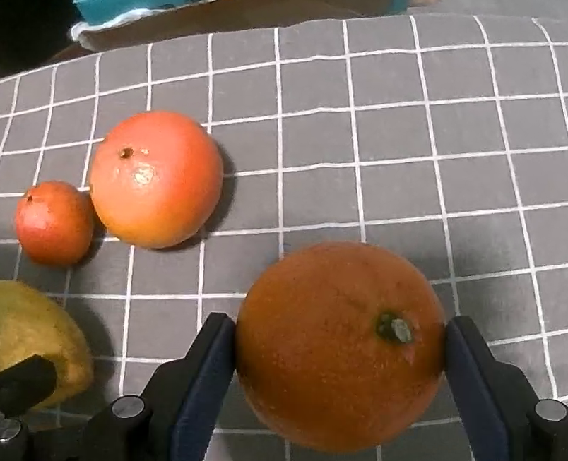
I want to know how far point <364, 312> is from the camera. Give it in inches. 3.9 inches
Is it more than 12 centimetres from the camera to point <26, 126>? Yes
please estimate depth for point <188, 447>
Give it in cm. 7.5 centimetres
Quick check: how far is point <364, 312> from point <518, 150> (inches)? 6.2 inches
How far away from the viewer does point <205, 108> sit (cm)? 24.2 centimetres
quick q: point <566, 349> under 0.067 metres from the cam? No
